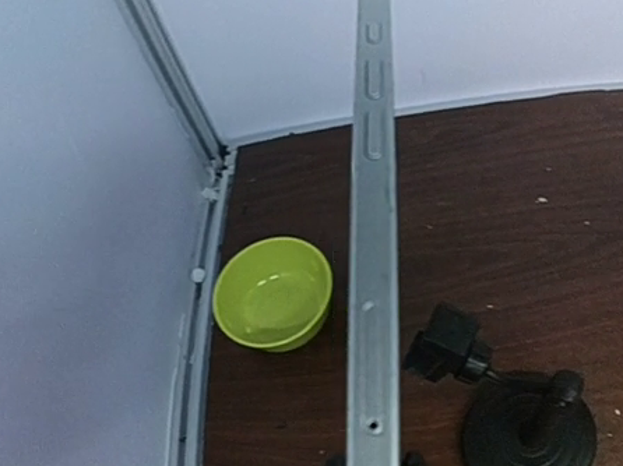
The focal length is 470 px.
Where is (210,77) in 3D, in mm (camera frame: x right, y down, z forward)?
(-137, -205, 594)

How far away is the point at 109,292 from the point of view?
416 millimetres

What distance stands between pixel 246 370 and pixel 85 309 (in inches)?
6.32

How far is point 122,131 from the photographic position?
0.47m

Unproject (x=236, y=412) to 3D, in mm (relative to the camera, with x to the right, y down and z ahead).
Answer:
(-72, 165, 412)

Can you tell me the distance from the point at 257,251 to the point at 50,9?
0.31 meters

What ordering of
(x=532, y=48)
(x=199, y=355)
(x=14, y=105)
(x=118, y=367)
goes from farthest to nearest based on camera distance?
(x=532, y=48), (x=199, y=355), (x=118, y=367), (x=14, y=105)

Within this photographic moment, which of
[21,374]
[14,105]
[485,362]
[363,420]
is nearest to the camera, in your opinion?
[363,420]

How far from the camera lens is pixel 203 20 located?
0.53m

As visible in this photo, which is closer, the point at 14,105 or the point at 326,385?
the point at 14,105

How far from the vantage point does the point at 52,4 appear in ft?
1.19

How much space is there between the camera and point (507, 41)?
53.0 cm

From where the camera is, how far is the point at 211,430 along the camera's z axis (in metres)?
0.41

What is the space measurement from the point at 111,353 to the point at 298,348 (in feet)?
0.58

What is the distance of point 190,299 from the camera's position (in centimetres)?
55.5

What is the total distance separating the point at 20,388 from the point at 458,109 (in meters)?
0.57

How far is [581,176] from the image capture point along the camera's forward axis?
1.517 ft

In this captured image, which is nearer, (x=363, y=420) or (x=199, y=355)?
(x=363, y=420)

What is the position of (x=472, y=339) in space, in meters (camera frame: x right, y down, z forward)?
(0.080, 0.054, 0.221)

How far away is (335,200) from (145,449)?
1.109ft

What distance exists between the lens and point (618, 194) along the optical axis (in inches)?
17.14

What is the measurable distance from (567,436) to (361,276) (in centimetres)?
33.5

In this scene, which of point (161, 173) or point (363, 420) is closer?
point (363, 420)
